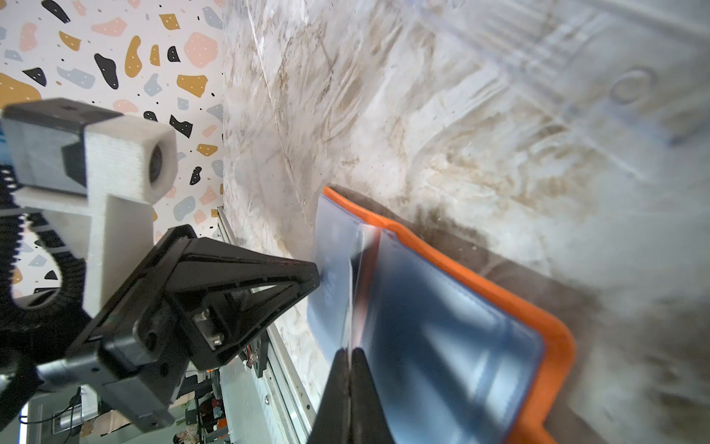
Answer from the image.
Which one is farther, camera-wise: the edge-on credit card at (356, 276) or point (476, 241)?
My answer is the edge-on credit card at (356, 276).
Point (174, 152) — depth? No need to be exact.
Approximately 5 inches.
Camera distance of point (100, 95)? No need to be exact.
18 inches from the camera.
